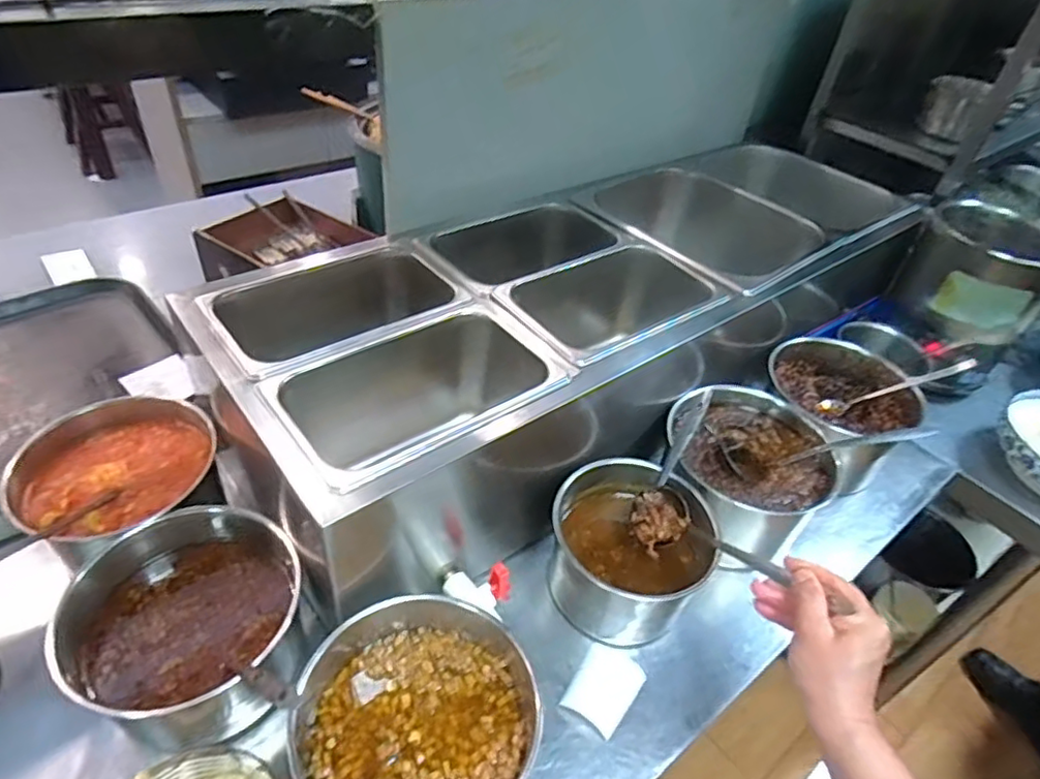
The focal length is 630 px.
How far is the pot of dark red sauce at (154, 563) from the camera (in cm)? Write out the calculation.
Opposite edges: (44, 637), (303, 635)
Real size ≈ 22.6 cm
Size in pixels = √((303 − 44)² + (637 − 635)²) = 259 px
Distance from the camera = focal length × real size ÷ size in pixels = 630 × 22.6 ÷ 259 = 55.0 cm
